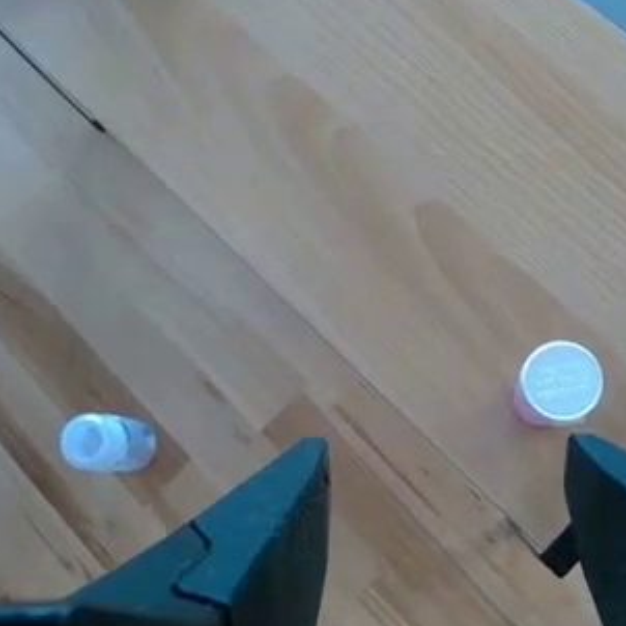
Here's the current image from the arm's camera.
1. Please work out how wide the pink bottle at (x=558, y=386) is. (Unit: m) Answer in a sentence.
The span of the pink bottle at (x=558, y=386) from edge to edge is 0.029 m.
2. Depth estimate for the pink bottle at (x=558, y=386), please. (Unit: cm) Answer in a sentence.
The pink bottle at (x=558, y=386) is at a depth of 22.0 cm.
